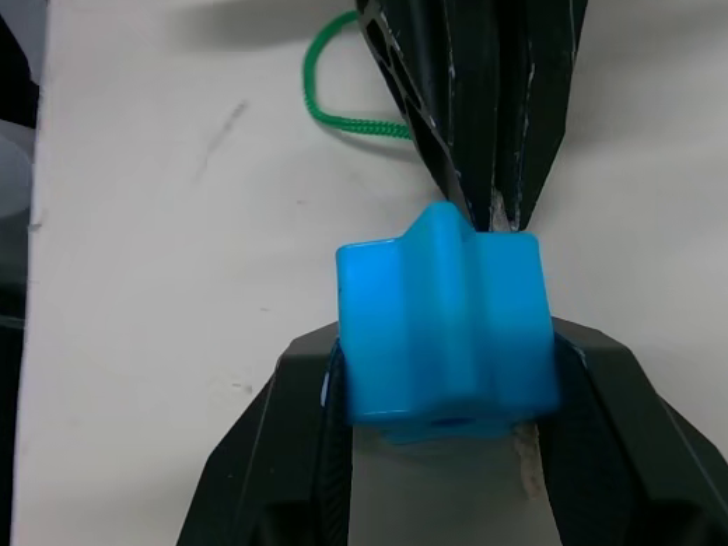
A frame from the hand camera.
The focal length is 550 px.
(1) Any idea how wide the blue block is?
Solution: 1.2 inches.
(2) How much distance separates the camera from the blue block?
Solution: 2.7 inches.
